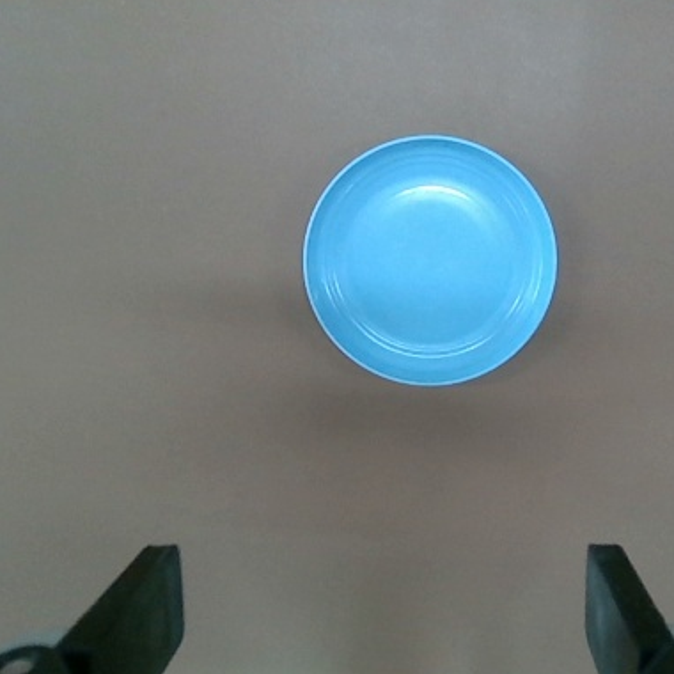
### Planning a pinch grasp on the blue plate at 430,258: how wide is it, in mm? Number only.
198

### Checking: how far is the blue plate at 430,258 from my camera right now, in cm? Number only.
54.9

